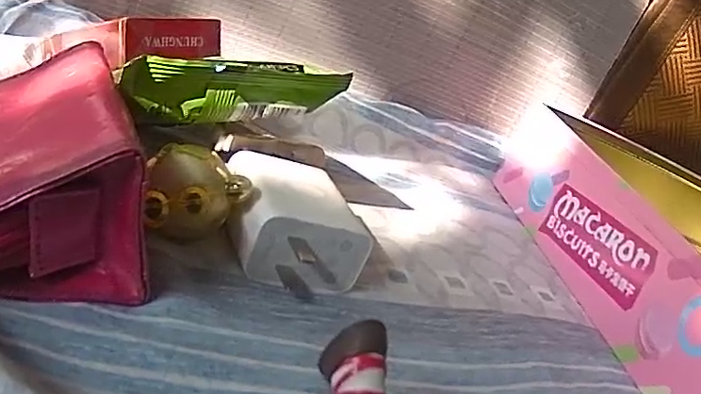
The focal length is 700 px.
(1) Judging by the image, how wide do you think the white charger near (296, 228) is? Roughly is fine. Tell me briefly.
Solution: roughly 0.05 metres
(2) Quick one: depth of the red wallet near (34, 194)? Roughly is fine. Tell me briefly.
Solution: 0.17 metres, roughly.
(3) How far is the white charger near (296, 228) from where the picture was taken? Roughly is fine. Answer in a sentence.
Solution: I'd estimate 0.25 metres.
(4) Measure how far the red wallet near (34, 194) and the white charger near (296, 228) are from each other. Roughly is fine. Tell me briefly.
Solution: roughly 0.10 metres
